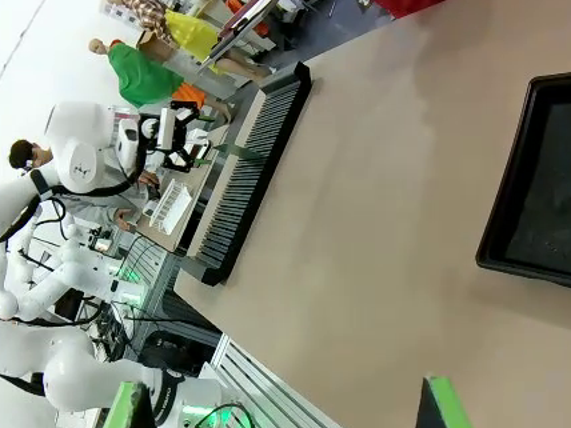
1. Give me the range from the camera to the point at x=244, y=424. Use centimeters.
91.2 cm
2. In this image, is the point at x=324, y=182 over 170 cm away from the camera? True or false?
false
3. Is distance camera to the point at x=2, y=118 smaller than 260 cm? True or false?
false
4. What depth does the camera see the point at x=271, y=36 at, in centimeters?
436.9 cm
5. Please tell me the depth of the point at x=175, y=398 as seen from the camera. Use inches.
38.0 in
